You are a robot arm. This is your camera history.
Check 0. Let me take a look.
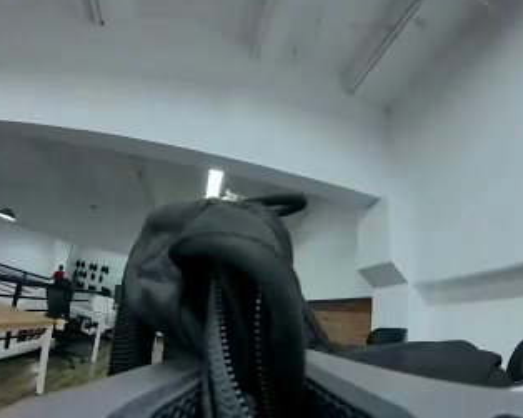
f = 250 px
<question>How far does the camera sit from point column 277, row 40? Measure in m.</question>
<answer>1.81 meters</answer>
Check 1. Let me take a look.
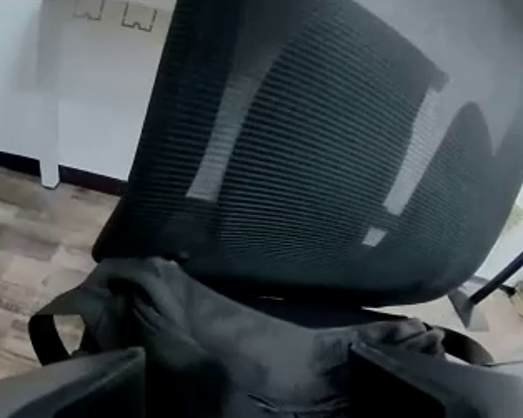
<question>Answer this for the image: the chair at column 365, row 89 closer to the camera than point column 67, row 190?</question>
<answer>yes</answer>
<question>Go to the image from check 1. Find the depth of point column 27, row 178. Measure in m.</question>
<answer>0.74 meters</answer>
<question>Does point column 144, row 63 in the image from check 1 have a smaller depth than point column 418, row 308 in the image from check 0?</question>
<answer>yes</answer>
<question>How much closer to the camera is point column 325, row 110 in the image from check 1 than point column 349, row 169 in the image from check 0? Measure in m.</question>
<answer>1.69 meters</answer>
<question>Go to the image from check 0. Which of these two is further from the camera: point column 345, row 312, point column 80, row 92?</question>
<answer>point column 345, row 312</answer>
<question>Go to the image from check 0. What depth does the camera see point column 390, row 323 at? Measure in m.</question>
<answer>1.57 meters</answer>
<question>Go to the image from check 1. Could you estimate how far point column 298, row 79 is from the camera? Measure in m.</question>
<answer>0.14 meters</answer>
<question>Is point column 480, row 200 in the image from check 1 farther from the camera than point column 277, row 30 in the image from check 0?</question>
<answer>no</answer>
